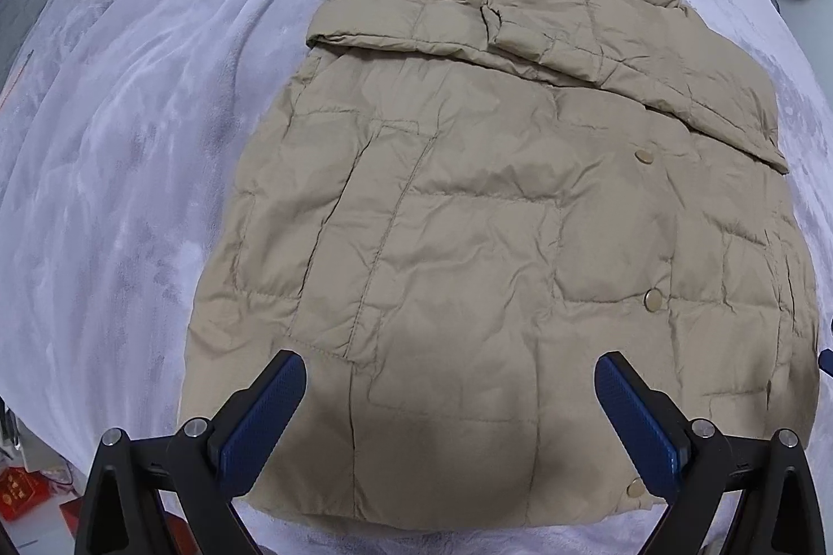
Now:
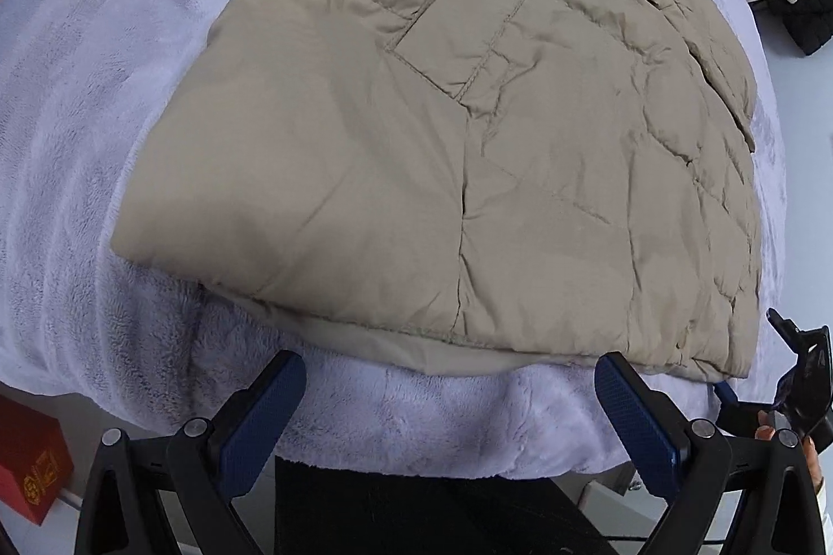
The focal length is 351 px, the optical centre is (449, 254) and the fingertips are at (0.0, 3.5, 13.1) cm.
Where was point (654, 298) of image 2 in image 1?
[568, 475]
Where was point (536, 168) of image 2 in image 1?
[419, 398]
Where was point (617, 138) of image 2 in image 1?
[516, 334]
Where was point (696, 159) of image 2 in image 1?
[664, 279]
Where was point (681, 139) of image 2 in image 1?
[616, 284]
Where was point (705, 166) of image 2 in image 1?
[680, 277]
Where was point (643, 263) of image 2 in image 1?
[549, 446]
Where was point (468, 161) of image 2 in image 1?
[354, 407]
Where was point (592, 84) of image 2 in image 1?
[478, 284]
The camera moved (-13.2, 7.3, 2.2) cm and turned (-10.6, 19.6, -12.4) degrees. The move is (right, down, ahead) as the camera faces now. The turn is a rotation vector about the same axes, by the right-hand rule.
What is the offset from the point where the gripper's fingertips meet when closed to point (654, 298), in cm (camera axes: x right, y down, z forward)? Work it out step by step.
Match in image 1: (568, 475)
Lens distortion: large, but it mostly cancels out here
Corrected for the turn = (568, 475) rotated by (10.6, -19.6, 12.4) degrees = (402, 393)
Parallax in x = 402 - 654 = -252 px
Pixels from centre = 402 - 449 = -47 px
Depth = (focal length × move right - pixels from centre × move ahead) / parallax = (351 × (-13.2) - (-47) × 2.2) / (-252) = (-4633.2 - (-103.4)) / (-252) = -4529.8 / (-252) = 18.0 cm
Right of the camera ≈ 12.1 cm
Down from the camera ≈ 2.5 cm
Offset = (right, down, depth) - fingertips = (12.1, 2.5, 18.0) - (0.0, 3.5, 13.1) = (12.1, -1.0, 4.9) cm
Would closing now pinch that exact spot? no
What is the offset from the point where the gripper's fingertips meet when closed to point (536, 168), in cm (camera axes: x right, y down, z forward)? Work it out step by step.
Match in image 1: (419, 398)
Lens distortion: small
Corrected for the turn = (419, 398) rotated by (10.6, -19.6, 12.4) degrees = (269, 314)
Parallax in x = 269 - 536 = -267 px
Pixels from centre = 269 - 449 = -180 px
Depth = (focal length × move right - pixels from centre × move ahead) / parallax = (351 × (-13.2) - (-180) × 2.2) / (-267) = (-4633.2 - (-396)) / (-267) = -4237.2 / (-267) = 15.9 cm
Right of the camera ≈ 4.1 cm
Down from the camera ≈ -4.0 cm
Offset = (right, down, depth) - fingertips = (4.1, -4.0, 15.9) - (0.0, 3.5, 13.1) = (4.1, -7.5, 2.8) cm
Would closing now pinch that exact spot? no
